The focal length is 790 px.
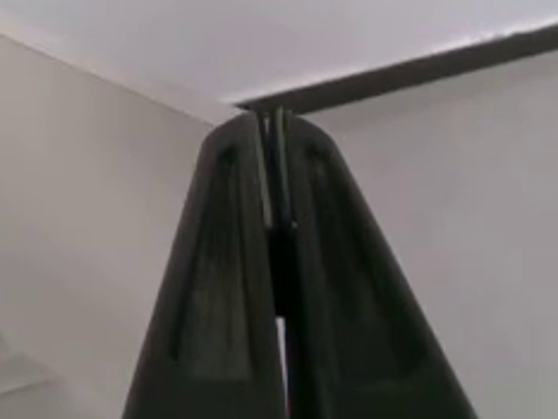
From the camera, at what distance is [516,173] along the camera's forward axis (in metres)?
1.203

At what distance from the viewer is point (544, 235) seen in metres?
1.172

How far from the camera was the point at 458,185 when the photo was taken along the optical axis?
118.7 centimetres

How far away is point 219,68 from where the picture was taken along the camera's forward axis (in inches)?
35.63

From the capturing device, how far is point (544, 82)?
126.4 cm

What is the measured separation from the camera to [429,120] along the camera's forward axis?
1.220m

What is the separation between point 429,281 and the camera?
1.128 metres
